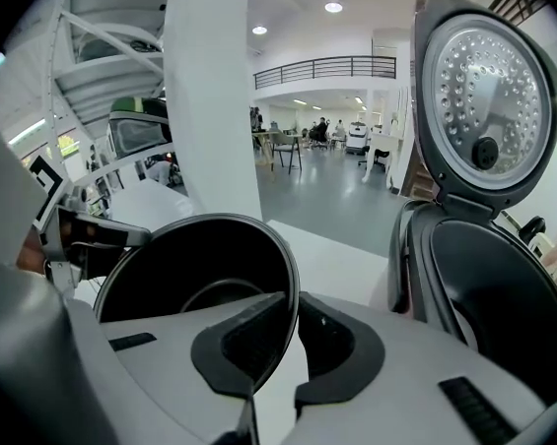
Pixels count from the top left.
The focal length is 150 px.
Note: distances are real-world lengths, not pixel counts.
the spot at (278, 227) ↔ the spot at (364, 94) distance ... 5.71 m
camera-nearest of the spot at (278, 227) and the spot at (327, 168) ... The spot at (278, 227)
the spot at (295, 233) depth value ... 0.40 m
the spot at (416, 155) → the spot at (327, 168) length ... 1.65 m
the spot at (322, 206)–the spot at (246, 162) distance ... 1.29 m
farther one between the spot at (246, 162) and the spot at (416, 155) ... The spot at (416, 155)
